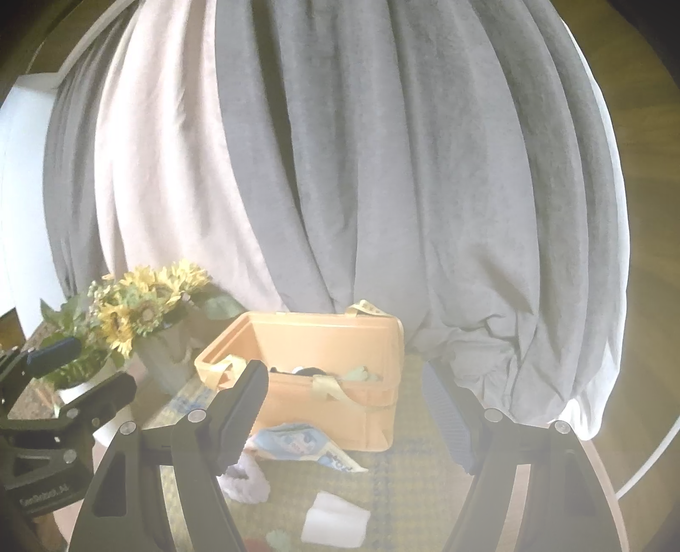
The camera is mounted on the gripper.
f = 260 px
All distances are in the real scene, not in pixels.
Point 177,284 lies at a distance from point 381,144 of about 410mm.
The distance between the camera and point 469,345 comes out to 443mm.
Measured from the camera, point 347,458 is 303mm away.
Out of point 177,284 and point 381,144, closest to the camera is point 381,144.
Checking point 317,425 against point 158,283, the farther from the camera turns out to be point 158,283.
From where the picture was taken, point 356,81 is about 305mm away.
